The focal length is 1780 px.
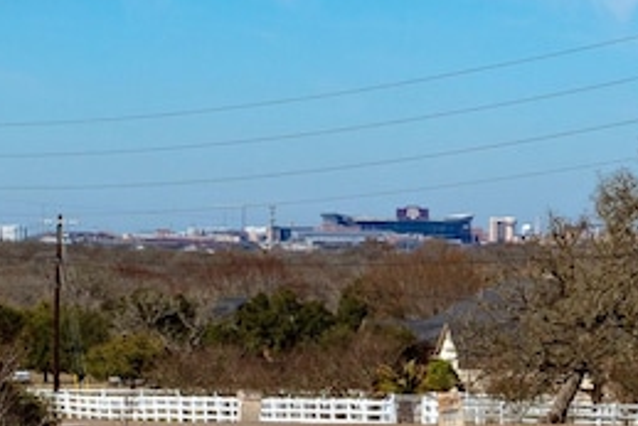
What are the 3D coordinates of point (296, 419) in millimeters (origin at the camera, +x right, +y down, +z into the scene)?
(-823, 7821, 67747)

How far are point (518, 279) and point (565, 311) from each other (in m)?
7.22

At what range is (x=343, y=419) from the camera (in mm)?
67252

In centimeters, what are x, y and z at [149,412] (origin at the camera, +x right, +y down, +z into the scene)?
(-663, 781, 7058)

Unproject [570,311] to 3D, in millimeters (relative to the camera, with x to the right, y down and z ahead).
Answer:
(8533, 3354, 60266)

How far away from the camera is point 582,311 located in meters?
60.0

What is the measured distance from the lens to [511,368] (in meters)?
62.9

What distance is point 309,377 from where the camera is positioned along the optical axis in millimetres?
80181

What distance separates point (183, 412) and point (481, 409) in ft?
38.4

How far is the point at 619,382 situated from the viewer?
68.3 metres

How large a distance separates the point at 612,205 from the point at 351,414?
43.9 ft

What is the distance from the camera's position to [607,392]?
74270 mm

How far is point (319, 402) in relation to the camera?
222ft

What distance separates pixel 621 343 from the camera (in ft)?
198

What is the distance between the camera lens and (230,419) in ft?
227

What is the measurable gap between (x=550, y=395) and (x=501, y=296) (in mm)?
6055

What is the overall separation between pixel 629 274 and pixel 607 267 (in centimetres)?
82
